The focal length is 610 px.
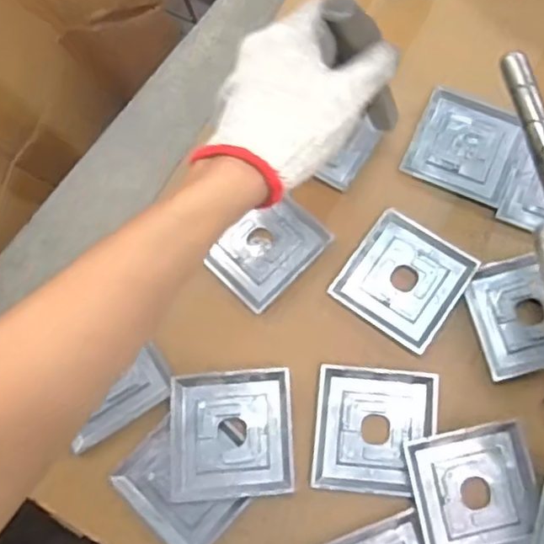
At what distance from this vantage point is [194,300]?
0.50m

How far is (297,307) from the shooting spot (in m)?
0.50

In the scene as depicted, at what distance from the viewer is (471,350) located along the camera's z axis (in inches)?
18.27

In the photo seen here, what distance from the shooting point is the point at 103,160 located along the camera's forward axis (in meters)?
0.56

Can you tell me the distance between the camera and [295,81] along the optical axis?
372 mm

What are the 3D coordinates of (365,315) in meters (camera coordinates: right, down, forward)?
(0.076, 0.035, 0.486)

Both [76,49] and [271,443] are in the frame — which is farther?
[76,49]

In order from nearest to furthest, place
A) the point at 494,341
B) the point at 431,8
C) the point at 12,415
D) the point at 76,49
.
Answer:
the point at 12,415
the point at 494,341
the point at 431,8
the point at 76,49

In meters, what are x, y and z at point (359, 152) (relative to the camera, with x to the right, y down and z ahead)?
(0.077, -0.106, 0.529)

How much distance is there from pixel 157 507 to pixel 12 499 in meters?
0.17

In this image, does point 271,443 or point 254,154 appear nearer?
point 254,154

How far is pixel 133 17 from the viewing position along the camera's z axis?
690mm

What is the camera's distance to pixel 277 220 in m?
0.52

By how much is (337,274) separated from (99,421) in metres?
0.22

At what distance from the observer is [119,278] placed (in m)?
0.33

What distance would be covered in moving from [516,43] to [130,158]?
1.212ft

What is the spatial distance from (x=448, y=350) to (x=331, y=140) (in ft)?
0.64

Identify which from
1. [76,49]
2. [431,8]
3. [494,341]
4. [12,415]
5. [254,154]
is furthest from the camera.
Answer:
[76,49]

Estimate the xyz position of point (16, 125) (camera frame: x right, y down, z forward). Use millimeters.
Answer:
(-264, -153, 665)

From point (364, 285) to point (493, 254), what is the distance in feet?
0.36

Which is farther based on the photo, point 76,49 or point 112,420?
point 76,49

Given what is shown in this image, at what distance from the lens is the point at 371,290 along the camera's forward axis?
48.9 cm

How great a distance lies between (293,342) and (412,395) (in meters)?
0.10
